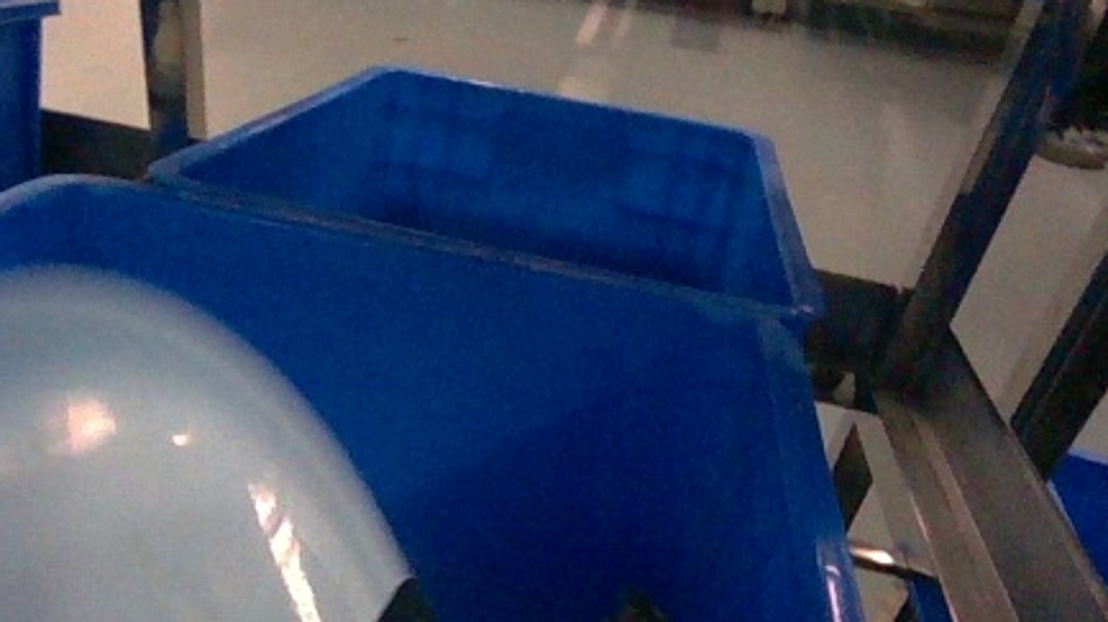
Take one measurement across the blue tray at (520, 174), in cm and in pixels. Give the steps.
True size ≈ 33.7 cm
Endpoints: (269, 116), (800, 239)
Size in pixels = √((800 - 269)² + (239 - 116)²) = 545 px
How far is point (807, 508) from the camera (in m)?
0.306
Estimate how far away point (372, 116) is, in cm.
84.4
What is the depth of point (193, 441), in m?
0.171
